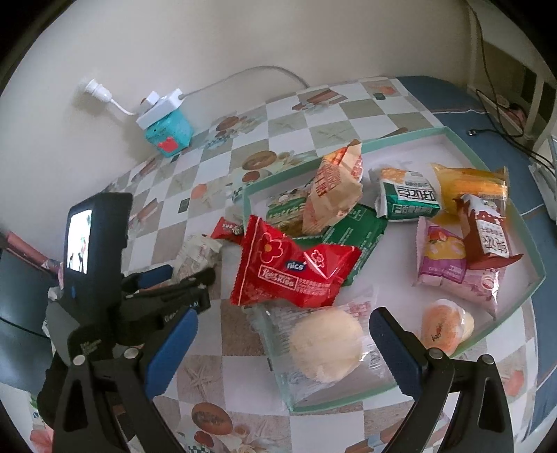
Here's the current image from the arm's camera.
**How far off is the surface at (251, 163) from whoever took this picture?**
~301 millimetres

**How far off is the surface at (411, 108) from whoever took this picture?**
~264 millimetres

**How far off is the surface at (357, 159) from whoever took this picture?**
~192 millimetres

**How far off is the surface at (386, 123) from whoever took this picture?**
~262 millimetres

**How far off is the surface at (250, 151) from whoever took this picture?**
~316 millimetres

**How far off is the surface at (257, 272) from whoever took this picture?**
~149 millimetres

